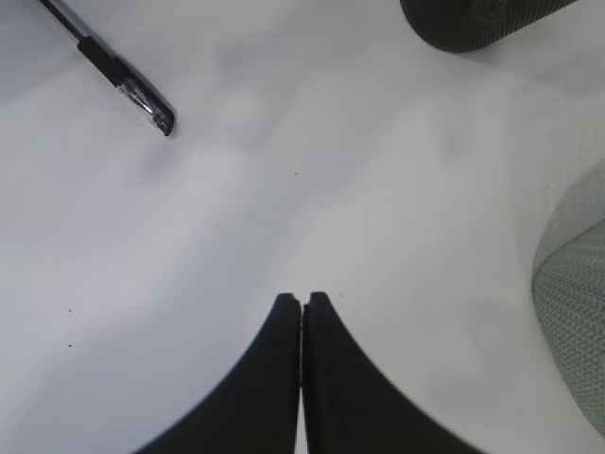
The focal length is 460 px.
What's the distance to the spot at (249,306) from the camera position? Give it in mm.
It's about 294 millimeters away.
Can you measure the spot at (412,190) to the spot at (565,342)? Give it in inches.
Best guess: 5.1 inches.
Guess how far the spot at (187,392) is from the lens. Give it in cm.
Depth: 29.2 centimeters.
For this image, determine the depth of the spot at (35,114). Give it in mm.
Depth: 271 millimeters.
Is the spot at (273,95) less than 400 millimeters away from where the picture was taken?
yes
